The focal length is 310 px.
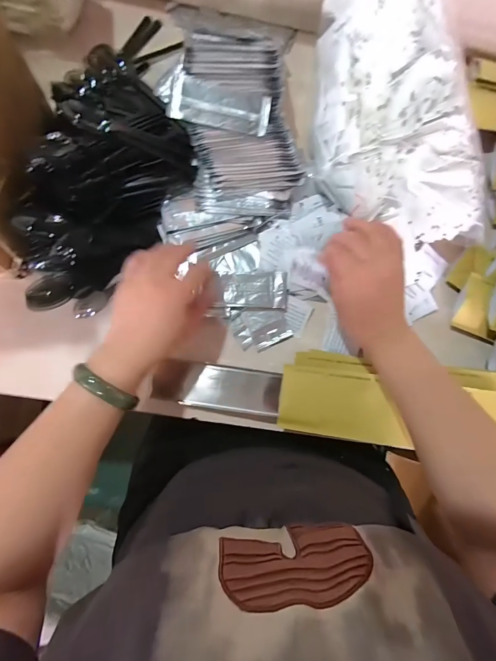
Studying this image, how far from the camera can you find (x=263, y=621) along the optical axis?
0.168 metres

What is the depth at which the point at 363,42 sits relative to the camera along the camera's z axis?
361 mm

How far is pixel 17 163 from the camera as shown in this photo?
0.352 meters

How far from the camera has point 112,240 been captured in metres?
0.378

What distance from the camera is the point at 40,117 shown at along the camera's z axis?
39.5 cm

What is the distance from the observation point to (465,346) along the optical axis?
1.377 ft

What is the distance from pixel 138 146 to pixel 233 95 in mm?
136

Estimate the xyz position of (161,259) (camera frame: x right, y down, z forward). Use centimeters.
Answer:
(-9.4, -7.7, 33.7)

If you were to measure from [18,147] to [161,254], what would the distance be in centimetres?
21.0

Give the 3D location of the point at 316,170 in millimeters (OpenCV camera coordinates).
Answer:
(93, -218, 420)

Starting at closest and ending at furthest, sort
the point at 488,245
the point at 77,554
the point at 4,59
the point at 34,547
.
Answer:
1. the point at 34,547
2. the point at 4,59
3. the point at 488,245
4. the point at 77,554

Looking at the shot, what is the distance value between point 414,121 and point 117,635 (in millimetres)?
520

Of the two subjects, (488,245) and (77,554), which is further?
(77,554)

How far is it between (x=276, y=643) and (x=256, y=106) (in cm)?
50.4

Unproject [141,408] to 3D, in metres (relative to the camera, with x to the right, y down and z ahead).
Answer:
(-0.130, 0.095, 0.379)

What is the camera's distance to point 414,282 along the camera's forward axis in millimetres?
423

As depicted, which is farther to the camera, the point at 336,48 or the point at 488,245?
the point at 488,245

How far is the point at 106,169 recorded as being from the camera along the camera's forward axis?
353 millimetres

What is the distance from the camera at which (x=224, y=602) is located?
176mm

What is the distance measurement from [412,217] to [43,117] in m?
0.493

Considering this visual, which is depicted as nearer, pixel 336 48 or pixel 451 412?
pixel 451 412

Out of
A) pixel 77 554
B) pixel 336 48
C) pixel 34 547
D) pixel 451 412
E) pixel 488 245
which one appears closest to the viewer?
pixel 34 547

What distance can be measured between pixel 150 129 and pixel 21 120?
0.147m
